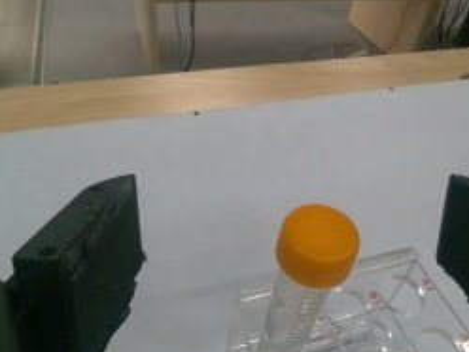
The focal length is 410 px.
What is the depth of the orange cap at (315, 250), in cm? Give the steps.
True size ~ 2.3 cm
Edges: (304, 285), (330, 206)
Size in the image = sqrt((330 - 304)**2 + (285 - 206)**2) = 83 px
Depth = focal length * true size / size in the image = 410 * 2.3 / 83 = 11.4 cm
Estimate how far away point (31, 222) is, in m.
0.250
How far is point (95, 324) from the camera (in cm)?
7.2
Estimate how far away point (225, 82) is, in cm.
42.5
